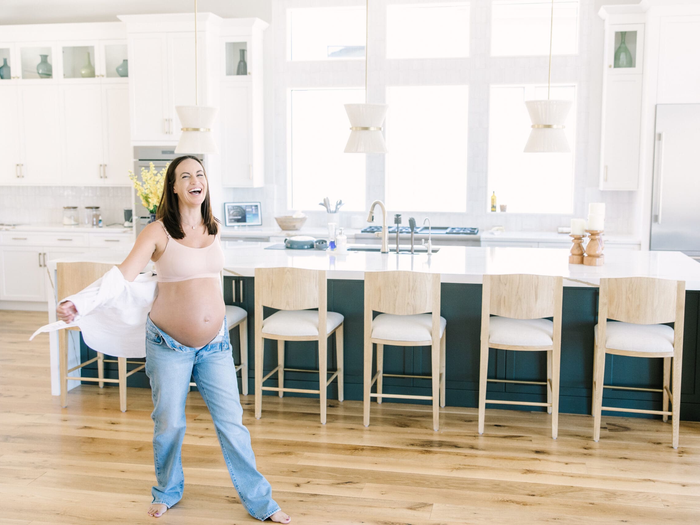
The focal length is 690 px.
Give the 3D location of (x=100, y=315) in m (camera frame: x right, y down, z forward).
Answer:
(-1.07, 0.23, 2.96)

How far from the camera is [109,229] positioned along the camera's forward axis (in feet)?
22.5

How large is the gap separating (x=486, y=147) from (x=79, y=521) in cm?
517

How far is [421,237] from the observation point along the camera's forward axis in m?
6.21

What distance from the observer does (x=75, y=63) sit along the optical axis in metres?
6.89

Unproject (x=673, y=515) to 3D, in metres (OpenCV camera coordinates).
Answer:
(1.36, 1.07, 2.93)

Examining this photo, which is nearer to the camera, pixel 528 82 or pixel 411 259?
pixel 411 259

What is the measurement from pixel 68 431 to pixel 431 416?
208cm

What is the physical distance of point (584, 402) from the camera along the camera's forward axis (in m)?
4.16

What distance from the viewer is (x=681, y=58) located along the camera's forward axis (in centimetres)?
588

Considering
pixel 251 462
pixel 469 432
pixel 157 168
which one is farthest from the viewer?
pixel 157 168

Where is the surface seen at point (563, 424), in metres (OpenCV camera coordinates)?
(1.23, 0.94, 4.00)

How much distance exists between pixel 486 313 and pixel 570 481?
0.96 m

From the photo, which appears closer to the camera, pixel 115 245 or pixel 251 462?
pixel 251 462

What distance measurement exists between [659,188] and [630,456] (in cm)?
310

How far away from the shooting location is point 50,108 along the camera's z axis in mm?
6952

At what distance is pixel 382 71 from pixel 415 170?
1.05 m

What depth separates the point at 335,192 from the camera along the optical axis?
7.30m

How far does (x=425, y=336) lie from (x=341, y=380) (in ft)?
2.55

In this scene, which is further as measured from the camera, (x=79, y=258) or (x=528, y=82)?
(x=528, y=82)

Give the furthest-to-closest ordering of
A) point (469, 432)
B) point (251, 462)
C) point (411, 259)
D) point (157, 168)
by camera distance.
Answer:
point (157, 168)
point (411, 259)
point (469, 432)
point (251, 462)

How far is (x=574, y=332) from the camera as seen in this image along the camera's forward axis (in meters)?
4.11

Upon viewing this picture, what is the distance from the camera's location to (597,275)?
3900mm
